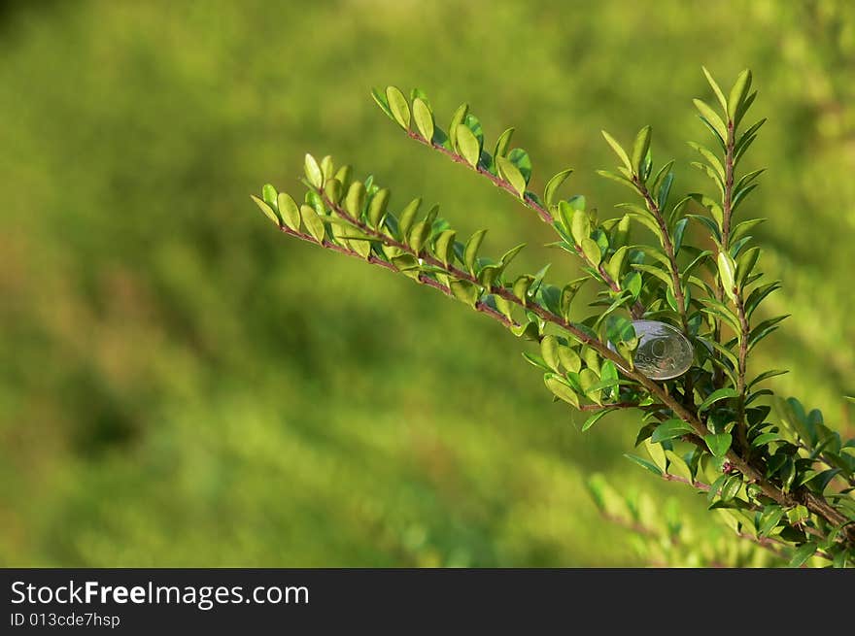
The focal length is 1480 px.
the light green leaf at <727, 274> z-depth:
40.2cm
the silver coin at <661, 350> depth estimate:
39.8cm
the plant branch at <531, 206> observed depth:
42.2cm
